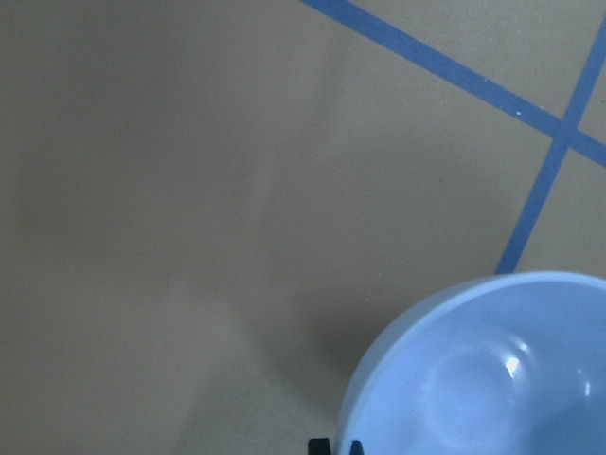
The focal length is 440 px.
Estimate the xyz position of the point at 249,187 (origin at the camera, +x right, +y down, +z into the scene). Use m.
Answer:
(-0.024, -0.019, 0.194)

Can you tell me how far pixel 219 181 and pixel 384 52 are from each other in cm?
9.4

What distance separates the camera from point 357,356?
213 mm

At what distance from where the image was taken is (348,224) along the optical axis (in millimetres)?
204

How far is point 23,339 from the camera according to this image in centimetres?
18.5

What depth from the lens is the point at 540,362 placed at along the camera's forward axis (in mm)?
192

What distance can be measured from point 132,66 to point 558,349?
0.706ft

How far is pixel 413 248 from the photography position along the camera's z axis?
211 millimetres

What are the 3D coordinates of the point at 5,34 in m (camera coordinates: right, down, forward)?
(-0.117, -0.077, 0.171)

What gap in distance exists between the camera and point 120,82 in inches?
7.10

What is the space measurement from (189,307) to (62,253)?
2.26 inches

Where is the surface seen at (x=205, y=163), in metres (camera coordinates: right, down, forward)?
(-0.042, -0.028, 0.190)

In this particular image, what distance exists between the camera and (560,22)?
21.1 cm

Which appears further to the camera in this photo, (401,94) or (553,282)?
(401,94)

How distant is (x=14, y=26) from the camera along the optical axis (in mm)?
172

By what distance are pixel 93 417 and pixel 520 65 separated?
0.837 feet

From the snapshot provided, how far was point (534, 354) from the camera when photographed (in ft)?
0.630

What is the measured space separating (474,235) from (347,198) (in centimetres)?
6.8

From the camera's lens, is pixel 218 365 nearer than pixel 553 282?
No
